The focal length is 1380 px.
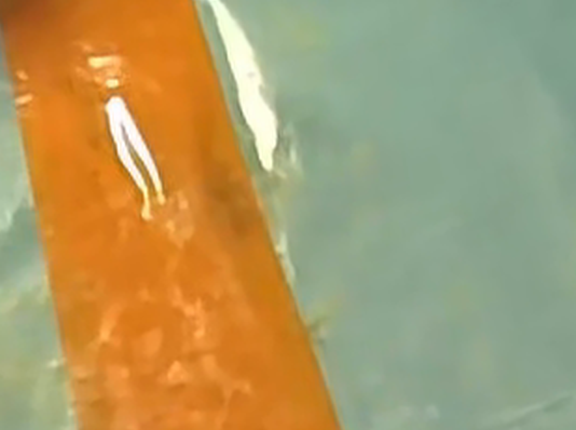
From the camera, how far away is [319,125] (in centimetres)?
30.6

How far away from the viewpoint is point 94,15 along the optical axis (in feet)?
1.031

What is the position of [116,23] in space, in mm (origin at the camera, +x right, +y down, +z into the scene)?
(-39, -44, 314)

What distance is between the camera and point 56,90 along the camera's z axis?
307mm

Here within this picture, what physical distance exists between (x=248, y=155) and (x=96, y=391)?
0.061 metres

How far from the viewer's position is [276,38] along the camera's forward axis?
12.36 inches

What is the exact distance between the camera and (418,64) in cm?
31.1

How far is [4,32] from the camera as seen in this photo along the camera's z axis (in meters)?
0.312

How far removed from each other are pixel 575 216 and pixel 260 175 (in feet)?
0.222

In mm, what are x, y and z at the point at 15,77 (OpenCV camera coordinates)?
(-61, -31, 308)

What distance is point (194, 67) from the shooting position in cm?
31.0

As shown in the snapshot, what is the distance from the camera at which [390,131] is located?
30.6cm

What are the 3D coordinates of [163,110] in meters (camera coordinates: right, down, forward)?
(-0.028, -0.023, 0.305)

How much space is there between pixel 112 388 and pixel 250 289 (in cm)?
3.5

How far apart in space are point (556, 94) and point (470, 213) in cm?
3.5

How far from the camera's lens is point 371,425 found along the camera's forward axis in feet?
0.925

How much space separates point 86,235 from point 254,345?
43 millimetres
